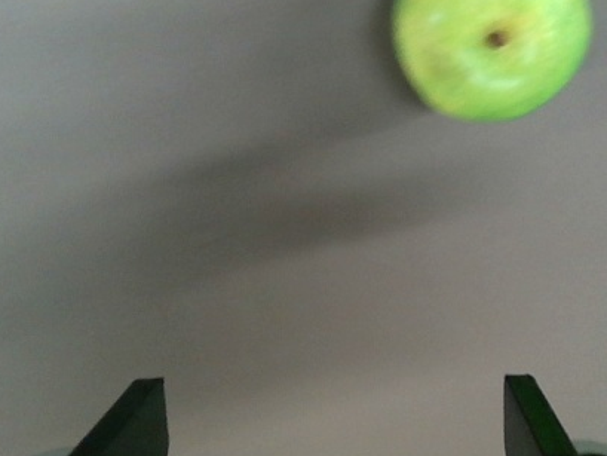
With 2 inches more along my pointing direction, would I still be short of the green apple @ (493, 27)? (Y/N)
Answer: Y
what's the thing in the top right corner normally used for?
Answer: eating as a snack
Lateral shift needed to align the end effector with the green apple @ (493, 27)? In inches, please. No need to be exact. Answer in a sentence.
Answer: I need to move sideways to line up with the green apple @ (493, 27), and the move is 2 inches right.
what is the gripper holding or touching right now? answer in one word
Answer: nothing
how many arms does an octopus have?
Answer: eight arms
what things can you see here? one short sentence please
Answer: there's a round green fruit on a plain greyish surface, with two dark gripper fingers at the bottom edge.
